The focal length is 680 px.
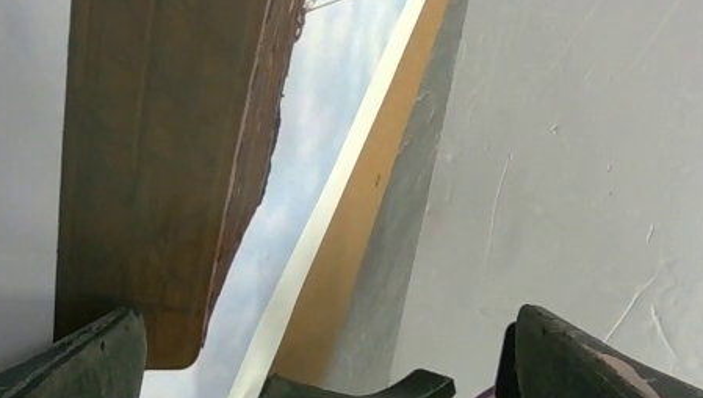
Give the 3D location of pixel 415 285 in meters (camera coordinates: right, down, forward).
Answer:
(0.046, 0.063, 0.485)

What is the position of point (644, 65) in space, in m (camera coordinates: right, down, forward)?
(0.162, -0.074, 0.383)

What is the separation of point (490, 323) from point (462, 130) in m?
0.142

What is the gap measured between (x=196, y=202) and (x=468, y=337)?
365 mm

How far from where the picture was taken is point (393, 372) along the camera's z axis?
0.511m

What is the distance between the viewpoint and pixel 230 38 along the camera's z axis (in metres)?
0.154

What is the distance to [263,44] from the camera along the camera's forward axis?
16.9 centimetres

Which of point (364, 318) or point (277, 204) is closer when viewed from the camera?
point (277, 204)

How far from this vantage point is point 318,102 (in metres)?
0.211

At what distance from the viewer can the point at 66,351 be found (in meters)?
0.110

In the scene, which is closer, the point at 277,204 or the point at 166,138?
the point at 166,138

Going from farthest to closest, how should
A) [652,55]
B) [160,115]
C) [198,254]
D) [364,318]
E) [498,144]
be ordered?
[498,144] → [652,55] → [364,318] → [198,254] → [160,115]

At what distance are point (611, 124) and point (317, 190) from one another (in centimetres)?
24.0

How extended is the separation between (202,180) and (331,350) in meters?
0.166

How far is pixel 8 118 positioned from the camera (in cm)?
10.2

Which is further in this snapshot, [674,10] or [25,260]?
[674,10]

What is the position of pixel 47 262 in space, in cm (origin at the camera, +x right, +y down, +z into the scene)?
(-5.5, 1.1, 11.9)

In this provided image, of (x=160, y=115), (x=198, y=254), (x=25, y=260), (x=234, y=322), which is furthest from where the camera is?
(x=234, y=322)

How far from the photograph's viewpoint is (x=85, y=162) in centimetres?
12.0

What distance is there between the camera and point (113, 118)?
125 millimetres

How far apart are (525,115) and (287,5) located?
0.887 feet

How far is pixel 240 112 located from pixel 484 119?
282mm

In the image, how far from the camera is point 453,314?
1.595 ft
